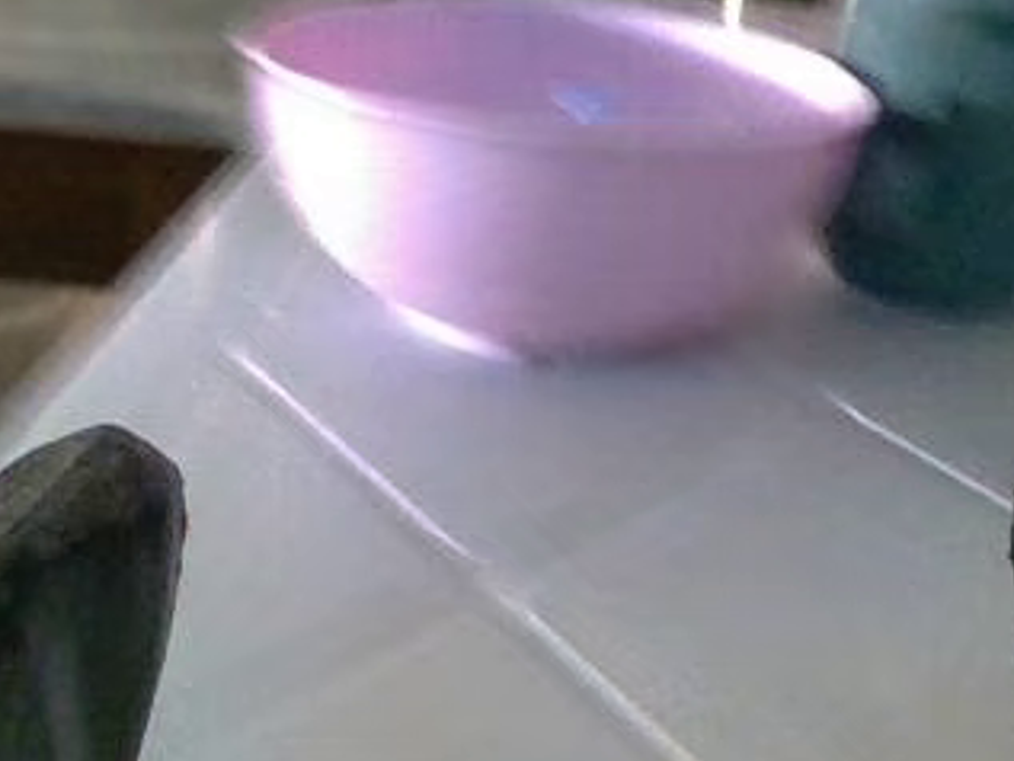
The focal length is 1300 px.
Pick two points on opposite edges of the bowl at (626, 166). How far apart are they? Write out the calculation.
Physical span ≈ 12.0 cm
Opposite edges: (279, 182), (851, 156)
Apparent span = √((851 − 279)² + (182 − 156)²) = 573 px
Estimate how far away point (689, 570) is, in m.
0.222
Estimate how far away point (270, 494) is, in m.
0.236
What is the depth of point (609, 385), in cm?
28.4
